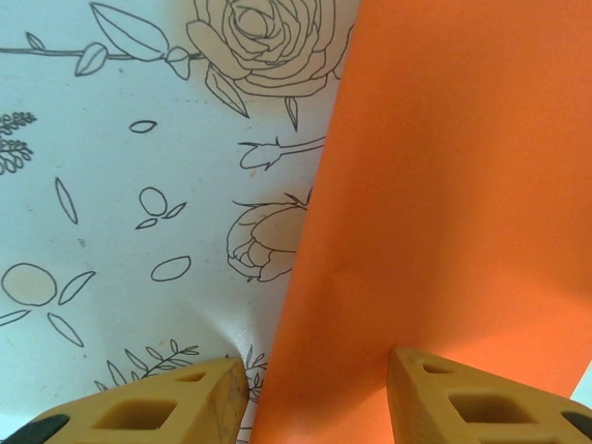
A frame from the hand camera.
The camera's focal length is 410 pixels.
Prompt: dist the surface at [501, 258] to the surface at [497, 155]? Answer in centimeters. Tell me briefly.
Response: Approximately 2.4 cm.

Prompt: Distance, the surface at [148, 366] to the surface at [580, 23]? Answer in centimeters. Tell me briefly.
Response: Somewhere around 11.0 cm.

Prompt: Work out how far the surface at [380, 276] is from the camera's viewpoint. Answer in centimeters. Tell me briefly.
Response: The camera is 8.5 cm from the surface at [380, 276].

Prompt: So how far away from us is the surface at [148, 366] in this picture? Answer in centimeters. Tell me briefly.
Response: It's about 8.8 cm away.

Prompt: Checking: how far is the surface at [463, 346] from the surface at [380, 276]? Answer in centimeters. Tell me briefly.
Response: About 3.2 cm apart.

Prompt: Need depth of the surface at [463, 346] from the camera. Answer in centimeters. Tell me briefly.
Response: The camera is 9.8 cm from the surface at [463, 346].

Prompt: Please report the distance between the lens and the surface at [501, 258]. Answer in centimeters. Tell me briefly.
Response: It's about 9.0 cm away.

